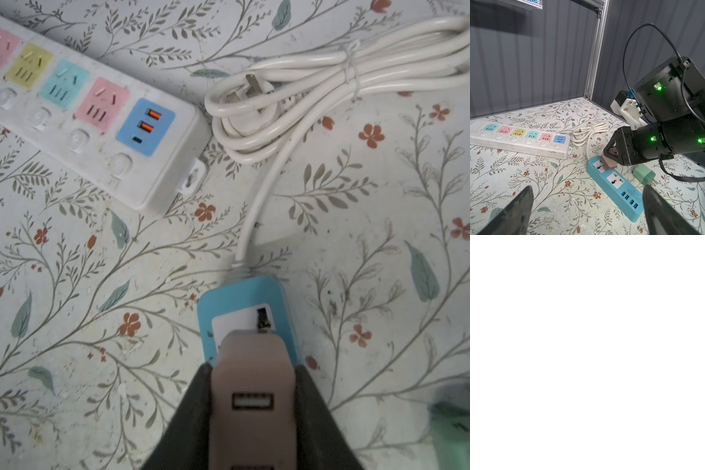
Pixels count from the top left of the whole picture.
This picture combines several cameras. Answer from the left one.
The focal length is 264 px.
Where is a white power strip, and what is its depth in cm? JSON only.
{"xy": [54, 102], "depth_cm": 20.0}
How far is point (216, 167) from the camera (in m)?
0.20
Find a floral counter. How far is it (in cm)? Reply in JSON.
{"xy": [462, 244], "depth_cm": 15.9}
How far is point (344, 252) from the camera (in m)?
0.17
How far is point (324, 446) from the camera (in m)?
0.06
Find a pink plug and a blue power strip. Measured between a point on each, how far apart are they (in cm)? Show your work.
Pink plug: at (252, 402), depth ≈ 7.9 cm
Blue power strip: at (242, 291), depth ≈ 14.5 cm
Offset across the image ≈ 1.8 cm
Depth offset = 14.5 − 7.9 = 6.6 cm
Distance = √(offset across the image² + depth offset²) = √(1.8² + 6.6²) = 6.8 cm
